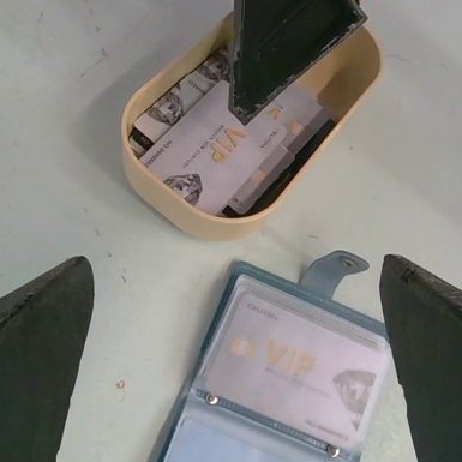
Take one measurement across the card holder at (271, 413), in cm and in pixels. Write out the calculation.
Actual size: about 9.8 cm
Edge pixels: (198, 355), (372, 408)
Apparent size = sqrt((372 - 198)^2 + (408 - 355)^2) = 182 px
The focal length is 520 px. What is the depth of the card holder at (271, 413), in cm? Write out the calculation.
Distance = focal length * actual size / apparent size = 520 * 9.8 / 182 = 28.0 cm
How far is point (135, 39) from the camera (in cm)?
35.5
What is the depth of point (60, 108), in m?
0.322
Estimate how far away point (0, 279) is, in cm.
27.5
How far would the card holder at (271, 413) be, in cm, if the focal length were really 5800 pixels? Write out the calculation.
Distance = focal length * actual size / apparent size = 5800 * 9.8 / 182 = 312.3 cm
